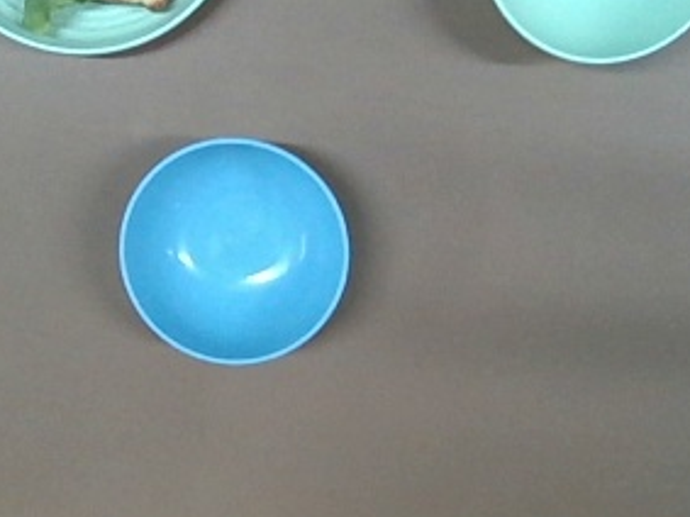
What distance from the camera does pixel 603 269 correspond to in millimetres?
614

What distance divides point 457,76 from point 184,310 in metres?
0.221

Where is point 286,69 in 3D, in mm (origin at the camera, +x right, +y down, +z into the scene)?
(-37, -117, 582)

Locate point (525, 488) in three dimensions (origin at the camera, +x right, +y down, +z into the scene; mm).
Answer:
(119, 154, 645)

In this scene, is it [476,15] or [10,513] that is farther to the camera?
[10,513]

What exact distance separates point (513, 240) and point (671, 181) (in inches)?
4.05

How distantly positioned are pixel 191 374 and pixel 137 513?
0.356 feet

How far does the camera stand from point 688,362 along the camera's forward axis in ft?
2.062

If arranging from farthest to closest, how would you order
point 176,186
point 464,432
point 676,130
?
point 464,432
point 676,130
point 176,186

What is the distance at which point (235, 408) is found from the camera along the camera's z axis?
629mm

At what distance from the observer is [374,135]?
592mm

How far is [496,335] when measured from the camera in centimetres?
62.2

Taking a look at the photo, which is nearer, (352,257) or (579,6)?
(579,6)

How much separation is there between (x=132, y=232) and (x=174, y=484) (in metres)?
0.189

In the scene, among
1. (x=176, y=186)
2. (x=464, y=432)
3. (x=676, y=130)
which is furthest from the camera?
(x=464, y=432)

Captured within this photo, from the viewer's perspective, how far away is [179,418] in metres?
0.630

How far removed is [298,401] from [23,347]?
187 mm

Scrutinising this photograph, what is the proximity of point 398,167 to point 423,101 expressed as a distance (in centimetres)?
4.3

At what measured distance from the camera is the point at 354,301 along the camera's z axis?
2.018ft

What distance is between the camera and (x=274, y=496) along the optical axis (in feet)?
2.109

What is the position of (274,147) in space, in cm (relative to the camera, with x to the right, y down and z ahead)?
(-4.1, -6.3, 53.8)

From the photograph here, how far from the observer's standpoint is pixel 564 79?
1.927ft

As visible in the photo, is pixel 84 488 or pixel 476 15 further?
pixel 84 488
